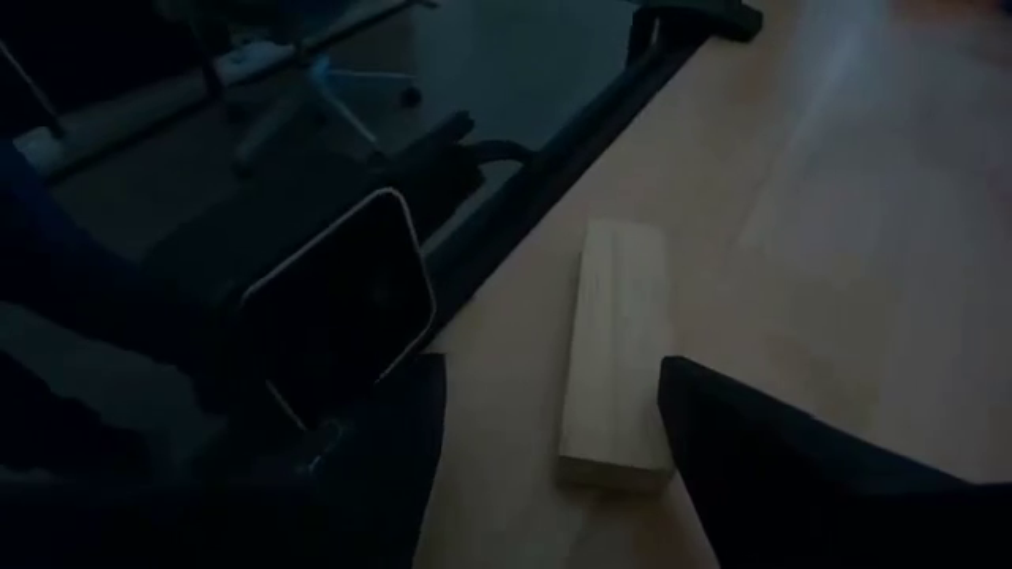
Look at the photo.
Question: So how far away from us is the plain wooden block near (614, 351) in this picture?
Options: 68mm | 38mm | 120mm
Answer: 120mm

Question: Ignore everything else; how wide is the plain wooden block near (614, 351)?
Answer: 22mm.

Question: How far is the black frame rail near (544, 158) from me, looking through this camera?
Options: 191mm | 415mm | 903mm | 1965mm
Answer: 191mm

